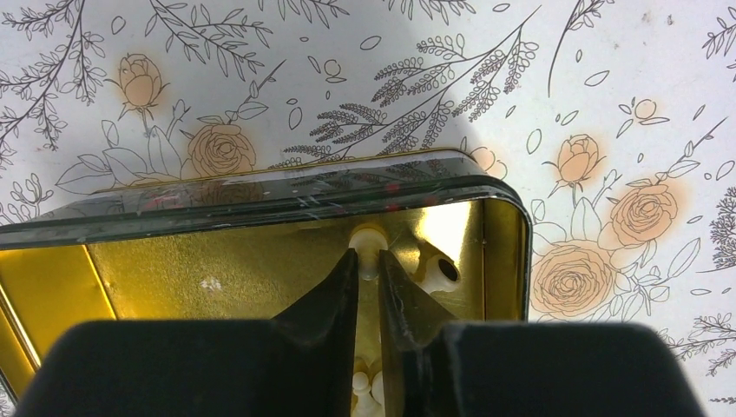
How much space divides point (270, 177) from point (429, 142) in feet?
0.206

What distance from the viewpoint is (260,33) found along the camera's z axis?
0.134 meters

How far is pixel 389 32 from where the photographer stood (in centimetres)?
13.4

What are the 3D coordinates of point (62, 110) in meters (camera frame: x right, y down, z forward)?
(-0.121, -0.040, 0.145)

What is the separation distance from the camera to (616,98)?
0.140 m

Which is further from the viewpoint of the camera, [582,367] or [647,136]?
[647,136]

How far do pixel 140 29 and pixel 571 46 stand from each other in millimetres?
156

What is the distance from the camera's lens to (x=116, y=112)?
14.5cm

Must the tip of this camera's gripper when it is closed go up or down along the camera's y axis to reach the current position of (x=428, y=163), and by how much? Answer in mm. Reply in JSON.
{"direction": "up", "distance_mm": 36}

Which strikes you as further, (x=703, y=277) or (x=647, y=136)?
(x=703, y=277)

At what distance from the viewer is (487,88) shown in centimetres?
14.0

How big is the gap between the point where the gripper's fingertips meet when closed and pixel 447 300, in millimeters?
42

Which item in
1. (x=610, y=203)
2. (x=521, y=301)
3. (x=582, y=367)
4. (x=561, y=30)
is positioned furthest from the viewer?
(x=610, y=203)

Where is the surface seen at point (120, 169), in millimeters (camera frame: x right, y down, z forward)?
(-103, -18, 153)

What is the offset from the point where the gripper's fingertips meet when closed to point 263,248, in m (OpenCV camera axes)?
(-0.045, -0.003, 0.010)

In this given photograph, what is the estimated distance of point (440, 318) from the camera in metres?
0.080

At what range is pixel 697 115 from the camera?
14.2 centimetres

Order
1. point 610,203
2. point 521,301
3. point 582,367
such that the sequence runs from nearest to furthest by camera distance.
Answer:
1. point 582,367
2. point 521,301
3. point 610,203

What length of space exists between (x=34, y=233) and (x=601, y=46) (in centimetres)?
19.4

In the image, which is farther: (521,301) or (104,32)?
(104,32)

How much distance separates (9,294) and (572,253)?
0.694ft

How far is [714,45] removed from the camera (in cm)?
13.4

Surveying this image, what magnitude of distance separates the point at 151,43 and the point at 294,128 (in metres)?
0.059

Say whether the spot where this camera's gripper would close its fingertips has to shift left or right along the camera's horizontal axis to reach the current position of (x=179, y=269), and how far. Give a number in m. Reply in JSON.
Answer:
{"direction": "left", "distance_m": 0.084}

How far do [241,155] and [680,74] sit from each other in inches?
6.64

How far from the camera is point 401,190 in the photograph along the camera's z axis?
0.103 m

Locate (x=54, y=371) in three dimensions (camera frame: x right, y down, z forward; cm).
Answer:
(-2.7, 1.3, 3.1)
